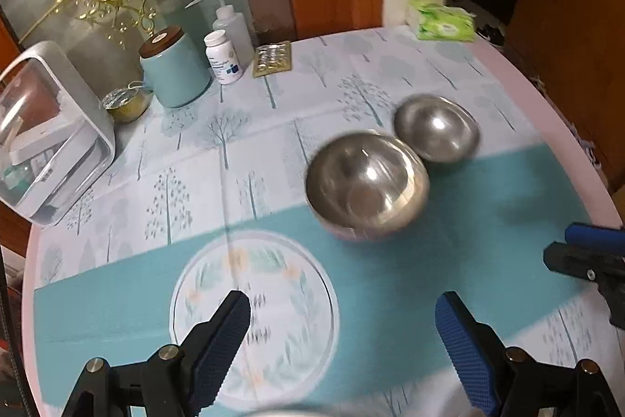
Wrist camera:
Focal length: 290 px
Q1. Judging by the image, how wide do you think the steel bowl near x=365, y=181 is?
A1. Looks like 121 mm.

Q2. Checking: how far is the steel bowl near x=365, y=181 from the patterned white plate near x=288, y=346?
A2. Somewhere around 195 mm.

